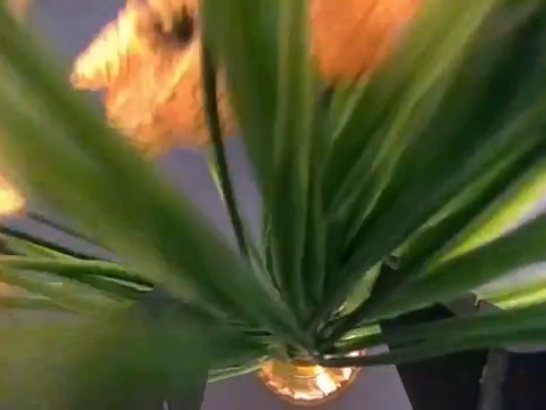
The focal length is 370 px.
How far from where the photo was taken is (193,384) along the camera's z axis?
7.7 cm

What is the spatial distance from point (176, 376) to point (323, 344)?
1.90 inches

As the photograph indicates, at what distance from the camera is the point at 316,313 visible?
10.2 centimetres

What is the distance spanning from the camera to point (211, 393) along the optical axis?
0.244m

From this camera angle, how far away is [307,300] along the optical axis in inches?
4.02

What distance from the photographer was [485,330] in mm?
64

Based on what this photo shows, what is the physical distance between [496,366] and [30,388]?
6.3 cm

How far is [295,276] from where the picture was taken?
0.102 meters

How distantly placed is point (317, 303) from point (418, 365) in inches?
1.17

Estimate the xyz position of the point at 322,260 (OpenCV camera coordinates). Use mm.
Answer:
(14, 15, 103)

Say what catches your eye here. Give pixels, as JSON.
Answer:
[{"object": "yellow vase", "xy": [305, 379]}]

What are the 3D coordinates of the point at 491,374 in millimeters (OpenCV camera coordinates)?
(35, 27, 59)

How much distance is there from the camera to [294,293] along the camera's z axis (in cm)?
10.2

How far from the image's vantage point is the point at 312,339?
0.102 m
